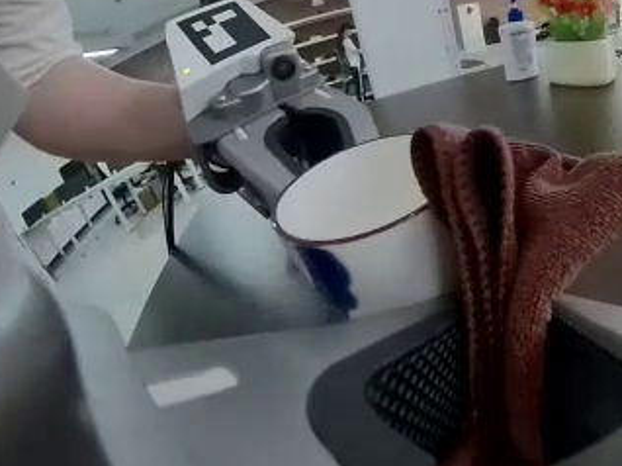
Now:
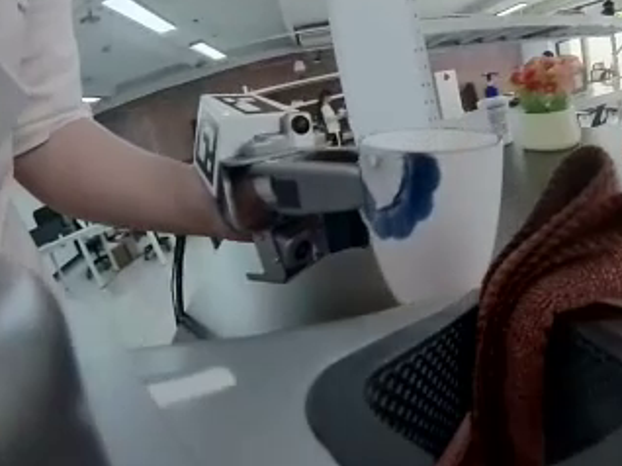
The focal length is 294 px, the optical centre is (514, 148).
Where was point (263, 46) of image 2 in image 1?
out of view
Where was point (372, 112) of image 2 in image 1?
[385, 46]
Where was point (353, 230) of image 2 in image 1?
moved
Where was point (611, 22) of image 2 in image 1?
out of view
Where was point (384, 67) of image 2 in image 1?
out of view
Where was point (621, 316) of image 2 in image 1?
on the gripper
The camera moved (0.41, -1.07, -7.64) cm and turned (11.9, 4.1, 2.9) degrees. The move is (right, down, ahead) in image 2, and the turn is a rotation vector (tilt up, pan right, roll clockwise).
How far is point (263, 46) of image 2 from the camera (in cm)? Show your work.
In image 1: out of view, so can't triangulate
Estimated depth ≈ 413.7 cm
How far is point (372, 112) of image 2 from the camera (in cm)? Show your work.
In image 1: (385, 46)
Lens distortion: too large to triangulate
Estimated depth ≈ 86.9 cm
